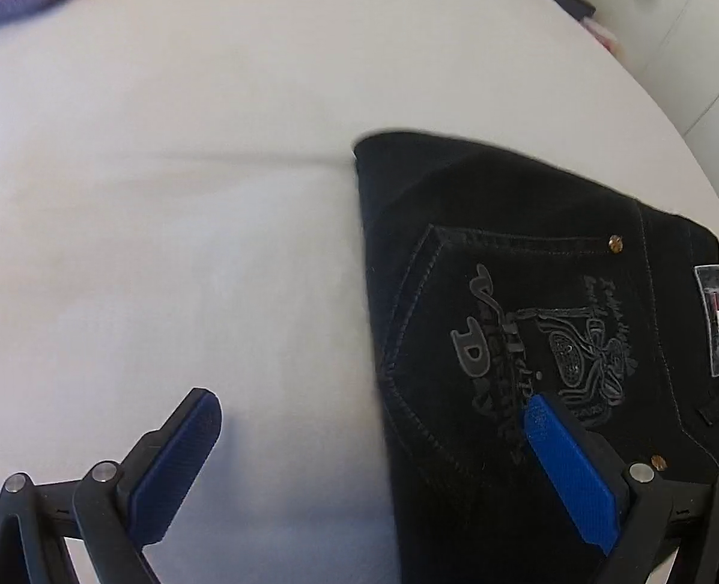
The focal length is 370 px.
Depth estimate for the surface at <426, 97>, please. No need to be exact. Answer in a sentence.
The estimated depth of the surface at <426, 97> from the camera is 27 cm.
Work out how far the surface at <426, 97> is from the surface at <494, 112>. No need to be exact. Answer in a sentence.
The surface at <494, 112> lies at a distance from the surface at <426, 97> of about 6 cm.
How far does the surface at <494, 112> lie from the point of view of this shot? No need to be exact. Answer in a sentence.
The distance between the camera and the surface at <494, 112> comes out to 28 cm.
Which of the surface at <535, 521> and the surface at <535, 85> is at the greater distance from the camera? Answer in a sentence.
Between the surface at <535, 521> and the surface at <535, 85>, the object deeper in the scene is the surface at <535, 85>.
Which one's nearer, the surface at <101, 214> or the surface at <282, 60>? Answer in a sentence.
When the surface at <101, 214> and the surface at <282, 60> are compared by distance to the camera, the closer is the surface at <101, 214>.
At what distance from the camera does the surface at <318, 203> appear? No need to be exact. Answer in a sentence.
The estimated depth of the surface at <318, 203> from the camera is 20 cm.
